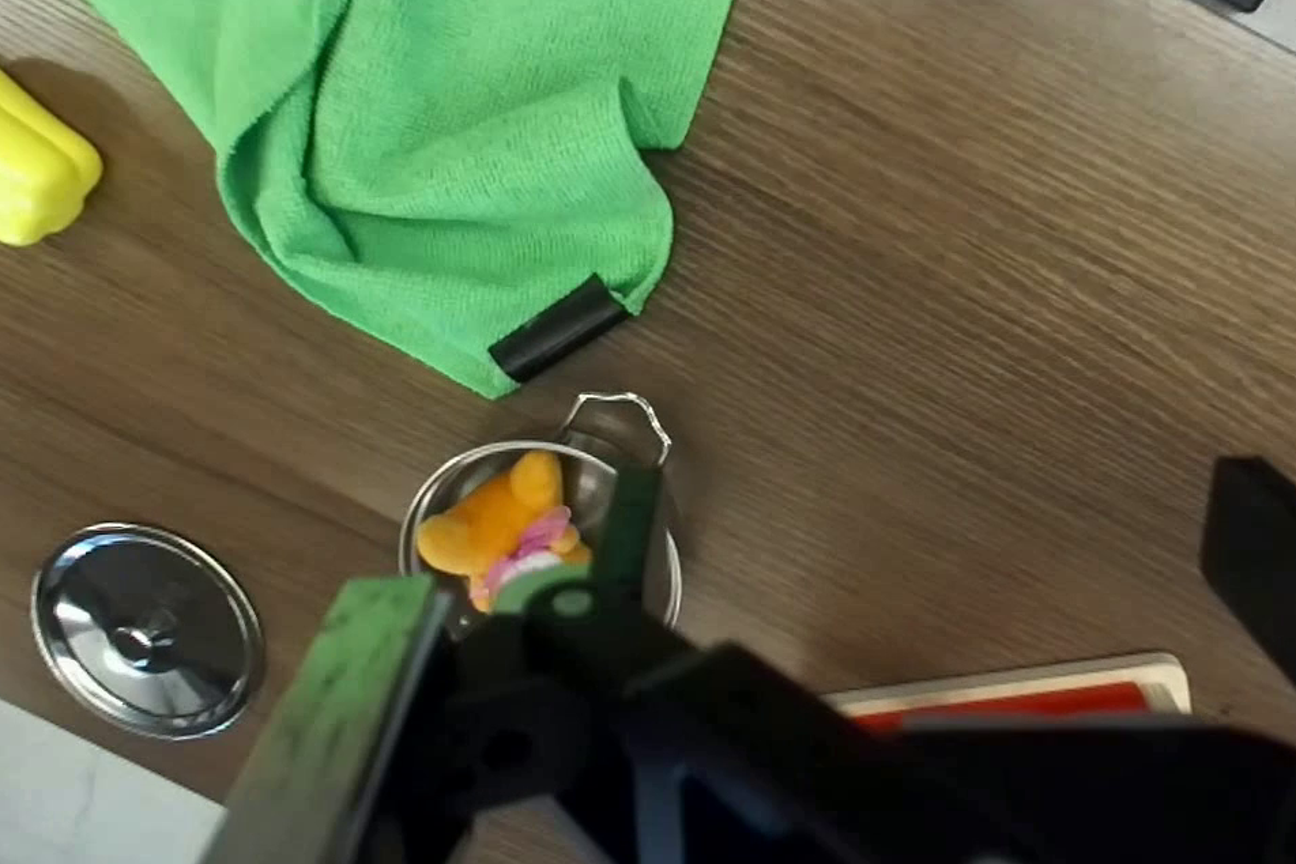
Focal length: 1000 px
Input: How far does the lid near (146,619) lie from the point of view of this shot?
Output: about 40.9 centimetres
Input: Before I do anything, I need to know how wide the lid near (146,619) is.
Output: about 9.8 centimetres
